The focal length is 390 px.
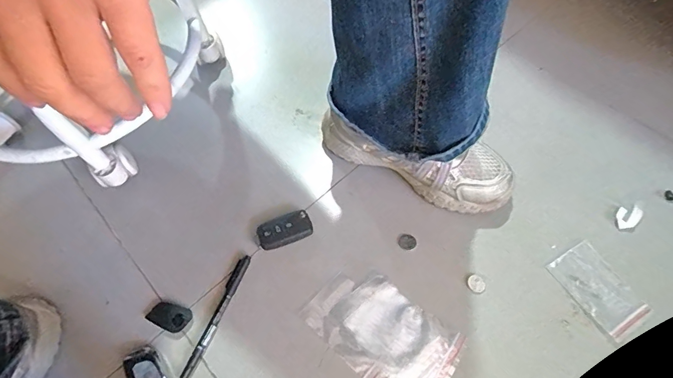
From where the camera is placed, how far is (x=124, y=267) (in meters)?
0.462

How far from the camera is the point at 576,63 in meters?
0.662

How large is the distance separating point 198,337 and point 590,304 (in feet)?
1.358

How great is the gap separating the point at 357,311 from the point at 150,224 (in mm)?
278

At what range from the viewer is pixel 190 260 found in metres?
0.465

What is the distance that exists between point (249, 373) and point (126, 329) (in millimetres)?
144

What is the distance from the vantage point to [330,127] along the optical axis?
49.2 cm

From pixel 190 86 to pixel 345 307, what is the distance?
0.407m

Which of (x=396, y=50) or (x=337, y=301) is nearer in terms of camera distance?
(x=396, y=50)

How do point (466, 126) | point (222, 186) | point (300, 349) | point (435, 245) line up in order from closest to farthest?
point (466, 126) → point (300, 349) → point (435, 245) → point (222, 186)

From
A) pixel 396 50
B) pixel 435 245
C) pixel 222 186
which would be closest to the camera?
pixel 396 50

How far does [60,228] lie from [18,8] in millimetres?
445

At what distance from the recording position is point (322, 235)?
468mm

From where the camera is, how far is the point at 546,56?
2.238ft

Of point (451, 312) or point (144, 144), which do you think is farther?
point (144, 144)

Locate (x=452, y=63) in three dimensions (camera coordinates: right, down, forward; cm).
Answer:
(9.2, -10.0, 31.3)

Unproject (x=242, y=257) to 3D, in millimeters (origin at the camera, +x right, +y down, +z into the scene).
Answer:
(-109, 80, 457)

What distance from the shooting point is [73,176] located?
1.728ft

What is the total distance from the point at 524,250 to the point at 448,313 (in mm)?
119

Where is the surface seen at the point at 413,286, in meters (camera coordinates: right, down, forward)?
(0.084, 0.108, 0.432)

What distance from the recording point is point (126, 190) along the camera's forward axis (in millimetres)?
514

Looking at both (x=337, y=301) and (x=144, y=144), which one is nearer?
(x=337, y=301)

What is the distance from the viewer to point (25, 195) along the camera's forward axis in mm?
516
